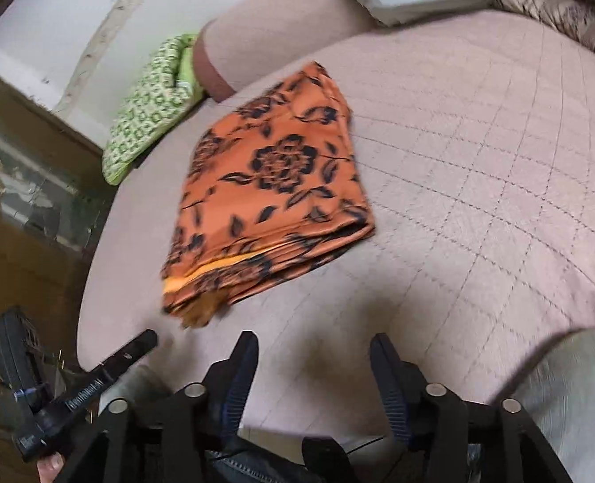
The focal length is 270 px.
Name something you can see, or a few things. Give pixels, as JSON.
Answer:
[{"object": "wooden cabinet", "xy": [3, 185]}]

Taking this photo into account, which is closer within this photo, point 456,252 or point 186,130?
point 456,252

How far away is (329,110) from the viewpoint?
0.257 metres

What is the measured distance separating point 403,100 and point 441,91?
50mm

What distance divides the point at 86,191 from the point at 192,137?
0.906m

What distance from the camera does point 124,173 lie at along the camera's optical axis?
2.722 ft

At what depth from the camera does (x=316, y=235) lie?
0.705ft

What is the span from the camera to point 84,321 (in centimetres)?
60.0

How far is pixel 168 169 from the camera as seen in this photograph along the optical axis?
1.970 feet

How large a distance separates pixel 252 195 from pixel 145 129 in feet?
2.185

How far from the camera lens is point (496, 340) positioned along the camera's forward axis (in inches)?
5.36

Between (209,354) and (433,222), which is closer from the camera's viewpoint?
(433,222)

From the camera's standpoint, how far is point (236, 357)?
3.59 inches

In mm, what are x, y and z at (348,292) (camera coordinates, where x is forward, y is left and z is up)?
(214, -40, -41)

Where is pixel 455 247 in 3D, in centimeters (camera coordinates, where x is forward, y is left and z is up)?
(17.9, -11.7, -0.3)

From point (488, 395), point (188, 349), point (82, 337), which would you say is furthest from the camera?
point (82, 337)

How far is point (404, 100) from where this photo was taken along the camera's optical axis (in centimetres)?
28.5

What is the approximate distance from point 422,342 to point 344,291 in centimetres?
7.6
